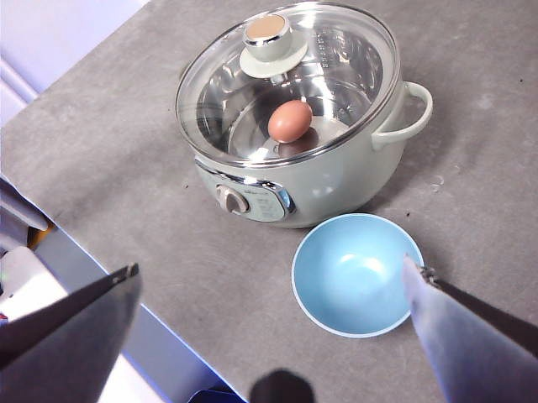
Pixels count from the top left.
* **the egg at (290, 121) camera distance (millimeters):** 432
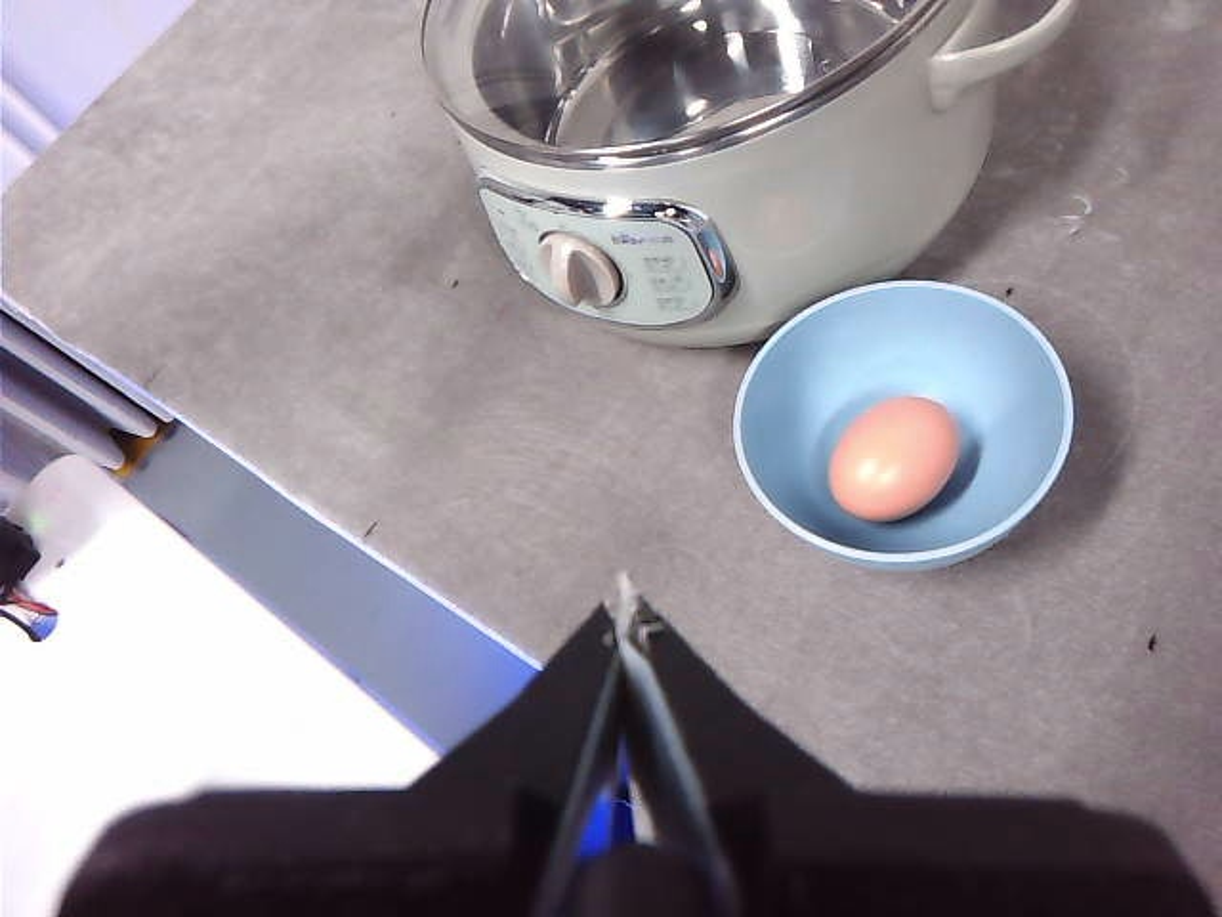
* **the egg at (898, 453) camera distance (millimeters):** 332
